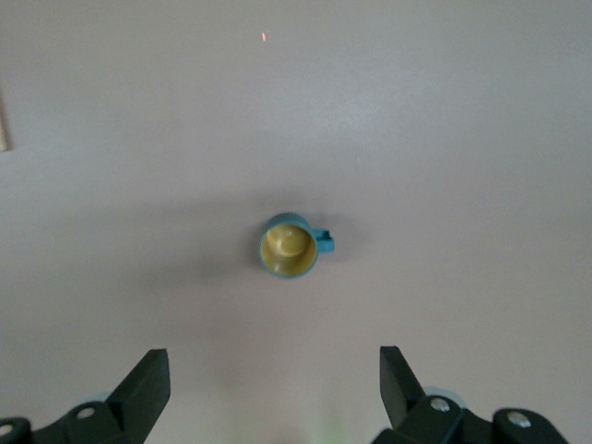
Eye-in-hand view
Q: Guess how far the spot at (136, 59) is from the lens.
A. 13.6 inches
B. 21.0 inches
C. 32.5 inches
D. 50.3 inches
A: B
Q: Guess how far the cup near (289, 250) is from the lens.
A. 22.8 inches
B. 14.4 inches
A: A
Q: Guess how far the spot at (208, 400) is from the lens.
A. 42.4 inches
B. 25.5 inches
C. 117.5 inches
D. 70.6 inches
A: B
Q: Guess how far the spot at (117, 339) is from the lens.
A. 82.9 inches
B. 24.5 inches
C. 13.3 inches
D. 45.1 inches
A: B
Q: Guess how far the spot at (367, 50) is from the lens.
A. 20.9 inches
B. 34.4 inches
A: A
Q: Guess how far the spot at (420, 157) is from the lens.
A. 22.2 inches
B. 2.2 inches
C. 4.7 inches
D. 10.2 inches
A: A
